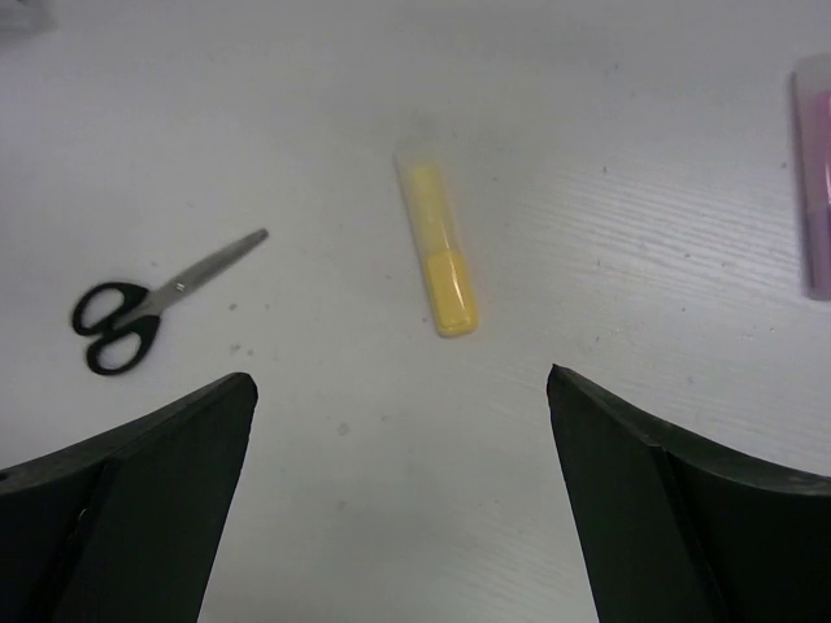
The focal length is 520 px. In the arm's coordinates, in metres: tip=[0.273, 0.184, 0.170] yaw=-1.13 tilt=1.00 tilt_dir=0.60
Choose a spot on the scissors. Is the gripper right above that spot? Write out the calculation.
Scissors: pixel (136, 317)
Going straight down, the gripper lands at: (474, 376)
Gap right in the image ~ -0.228 m
Gap up in the image ~ 0.041 m
Image right, in the arm's axes = (cos(yaw), sin(yaw)) = (cos(-1.13), sin(-1.13)) = (0.427, -0.904)
Image up, in the arm's axes = (-sin(yaw), cos(yaw)) = (0.904, 0.427)
Move = gap right * image right + gap up * image up = -0.228 * (0.427, -0.904) + 0.041 * (0.904, 0.427) = (-0.060, 0.224) m
New position = tip + move = (0.273, 0.184) + (-0.060, 0.224) = (0.213, 0.408) m
Distance to move = sqrt((-0.060)**2 + 0.224**2) = 0.232 m
Lined up (within 0.02 m)? 0.232 >= 0.02, so no
